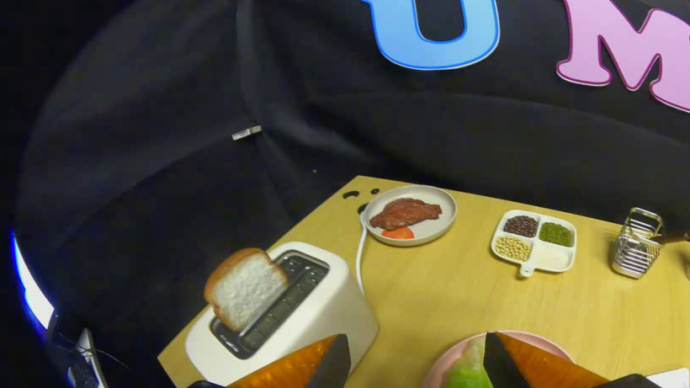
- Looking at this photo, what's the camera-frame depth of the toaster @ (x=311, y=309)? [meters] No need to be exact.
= 0.24
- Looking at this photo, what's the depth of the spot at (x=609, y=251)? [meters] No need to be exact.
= 0.33
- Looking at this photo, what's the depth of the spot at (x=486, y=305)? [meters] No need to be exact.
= 0.34
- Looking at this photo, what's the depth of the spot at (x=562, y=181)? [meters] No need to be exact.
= 0.49
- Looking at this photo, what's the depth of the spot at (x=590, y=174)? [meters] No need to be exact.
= 0.43
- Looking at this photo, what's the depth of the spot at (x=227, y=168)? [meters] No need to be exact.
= 0.89
